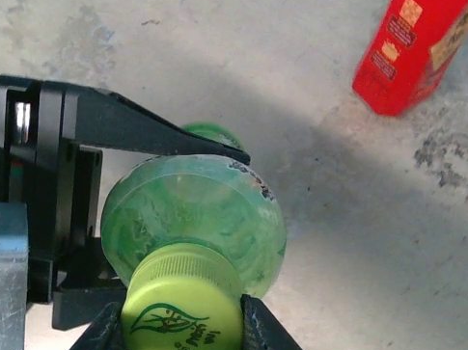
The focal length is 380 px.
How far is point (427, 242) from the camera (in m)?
0.312
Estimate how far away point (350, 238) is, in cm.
32.4
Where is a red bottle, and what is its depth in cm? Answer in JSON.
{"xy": [439, 1], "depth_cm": 23.9}
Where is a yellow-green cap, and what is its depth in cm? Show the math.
Position in the image: (181, 318)
Edge pixels: (122, 314), (241, 314)
Size in the image = 241 − 122 = 119 px
Real size ≈ 2.8 cm
Depth = focal length × real size / size in the image = 380 × 2.8 / 119 = 8.9 cm
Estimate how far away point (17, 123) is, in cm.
14.3
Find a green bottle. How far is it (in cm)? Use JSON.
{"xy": [194, 231], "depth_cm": 12.0}
